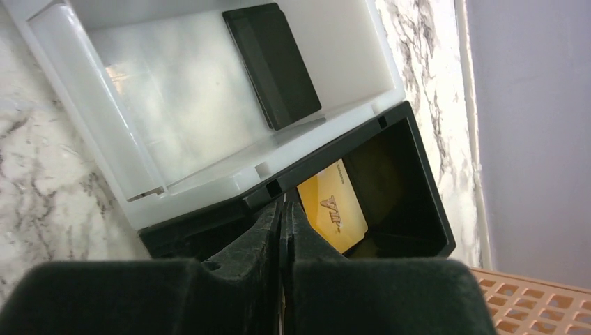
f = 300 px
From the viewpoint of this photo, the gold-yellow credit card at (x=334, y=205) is 0.25m away.
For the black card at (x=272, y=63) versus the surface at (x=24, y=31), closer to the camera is the surface at (x=24, y=31).
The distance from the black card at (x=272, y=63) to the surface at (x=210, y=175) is 0.11m.
